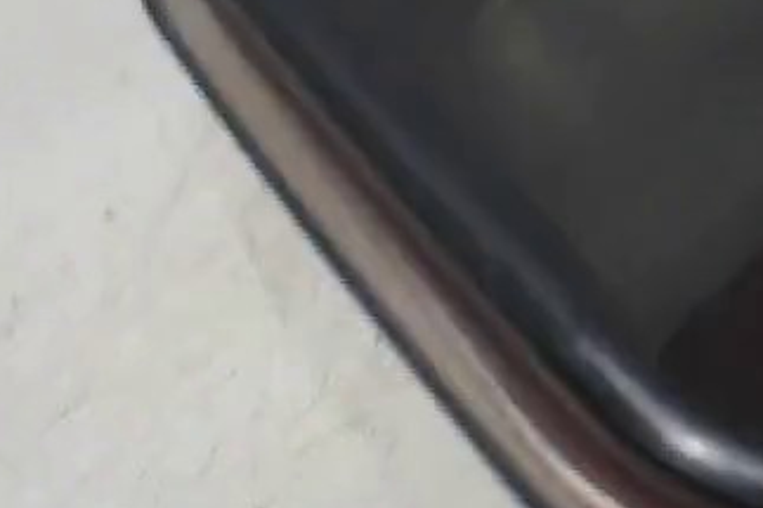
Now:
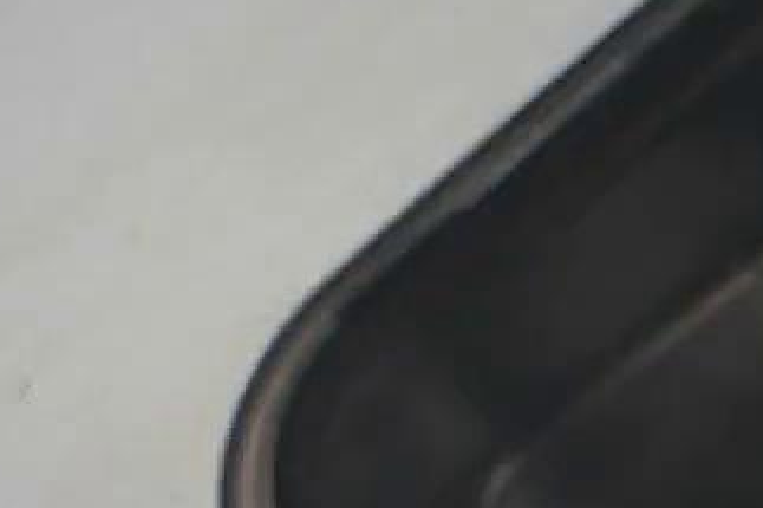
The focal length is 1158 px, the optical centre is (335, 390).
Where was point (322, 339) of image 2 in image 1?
out of view
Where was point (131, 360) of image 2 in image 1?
out of view
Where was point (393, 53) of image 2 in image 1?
out of view
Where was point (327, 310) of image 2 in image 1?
out of view
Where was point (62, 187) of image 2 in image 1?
out of view
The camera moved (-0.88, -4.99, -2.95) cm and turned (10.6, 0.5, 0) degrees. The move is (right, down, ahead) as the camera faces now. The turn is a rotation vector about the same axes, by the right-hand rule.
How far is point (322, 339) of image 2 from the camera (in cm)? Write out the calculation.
Match in image 1: out of view, so can't triangulate
Estimated depth ≈ 20.5 cm
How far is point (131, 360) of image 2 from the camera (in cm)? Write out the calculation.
Match in image 1: out of view, so can't triangulate
Estimated depth ≈ 31.9 cm
